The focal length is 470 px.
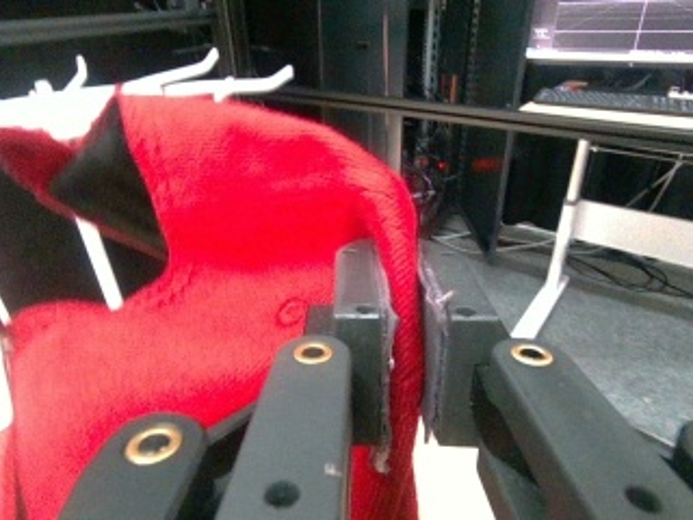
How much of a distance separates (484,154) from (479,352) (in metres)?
1.856

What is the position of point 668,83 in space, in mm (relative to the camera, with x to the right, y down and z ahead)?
(908, -499, 1315)

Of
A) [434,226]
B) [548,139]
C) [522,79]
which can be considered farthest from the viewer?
[434,226]

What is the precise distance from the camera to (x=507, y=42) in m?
1.511

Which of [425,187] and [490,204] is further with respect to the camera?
[425,187]

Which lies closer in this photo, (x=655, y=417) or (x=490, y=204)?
(x=655, y=417)

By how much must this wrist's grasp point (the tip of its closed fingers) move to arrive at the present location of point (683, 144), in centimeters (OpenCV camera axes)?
(63.6, -22.9, 78.1)

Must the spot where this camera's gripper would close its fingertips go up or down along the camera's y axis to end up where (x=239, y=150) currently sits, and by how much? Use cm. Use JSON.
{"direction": "up", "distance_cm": 4.0}

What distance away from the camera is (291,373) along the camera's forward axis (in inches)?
2.61

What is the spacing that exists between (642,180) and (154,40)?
5.617 feet

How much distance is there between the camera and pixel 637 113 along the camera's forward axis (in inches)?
45.39

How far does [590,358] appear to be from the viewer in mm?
1489

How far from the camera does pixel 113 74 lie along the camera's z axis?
1.228m

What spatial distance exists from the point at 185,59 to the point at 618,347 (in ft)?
5.367

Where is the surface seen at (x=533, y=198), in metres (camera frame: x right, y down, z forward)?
(0.833, -0.275, 2.086)

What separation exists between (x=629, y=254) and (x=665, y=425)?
906mm

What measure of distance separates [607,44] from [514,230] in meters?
0.983

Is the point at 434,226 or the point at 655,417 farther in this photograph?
the point at 434,226

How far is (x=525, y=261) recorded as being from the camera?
199.3 cm

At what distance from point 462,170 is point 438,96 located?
33.9 centimetres

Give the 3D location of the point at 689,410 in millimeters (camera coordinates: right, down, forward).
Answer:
(959, 421, 1302)

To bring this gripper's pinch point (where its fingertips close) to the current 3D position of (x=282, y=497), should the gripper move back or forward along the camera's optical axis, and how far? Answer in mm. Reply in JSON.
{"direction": "back", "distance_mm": 63}

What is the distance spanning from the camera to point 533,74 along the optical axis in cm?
147.0

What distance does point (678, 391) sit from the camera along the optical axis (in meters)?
1.364

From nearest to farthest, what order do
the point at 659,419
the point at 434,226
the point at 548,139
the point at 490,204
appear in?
the point at 659,419 → the point at 490,204 → the point at 548,139 → the point at 434,226

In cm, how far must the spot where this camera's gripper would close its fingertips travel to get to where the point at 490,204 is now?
174.6

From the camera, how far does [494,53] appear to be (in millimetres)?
1646
